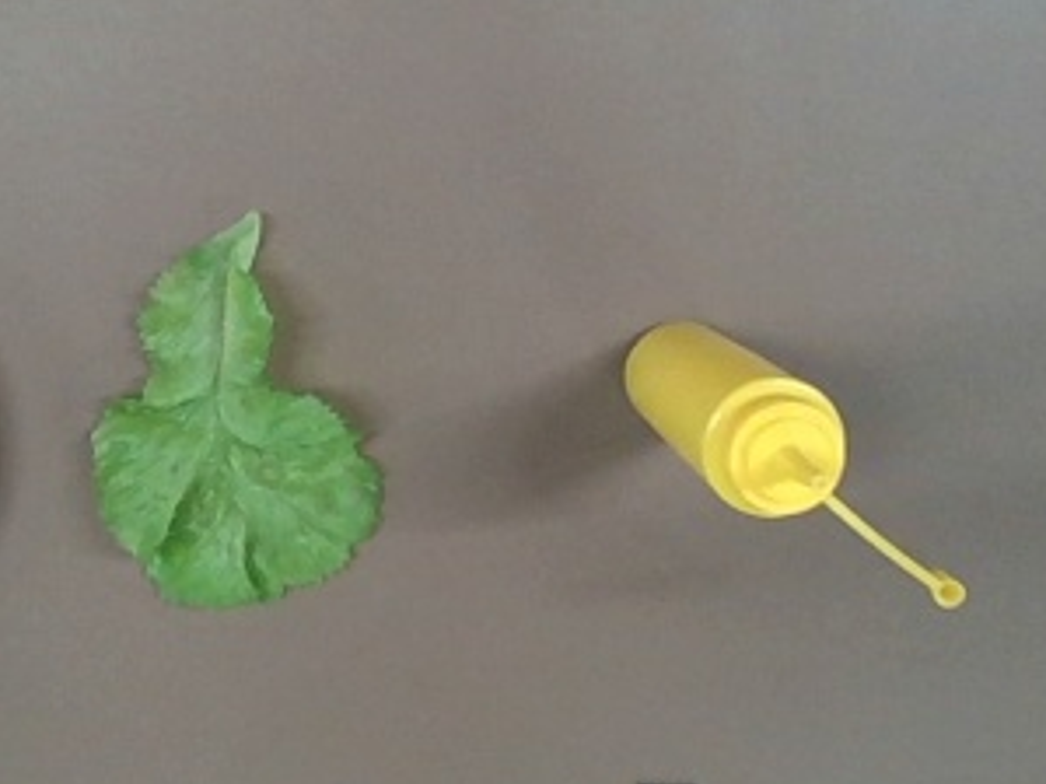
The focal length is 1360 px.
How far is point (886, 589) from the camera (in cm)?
59.9
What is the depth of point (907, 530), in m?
0.59
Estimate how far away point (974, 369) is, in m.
0.58
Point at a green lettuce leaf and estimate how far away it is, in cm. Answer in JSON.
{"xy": [239, 491], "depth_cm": 58.0}
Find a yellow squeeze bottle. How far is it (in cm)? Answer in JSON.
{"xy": [753, 425], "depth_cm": 43.7}
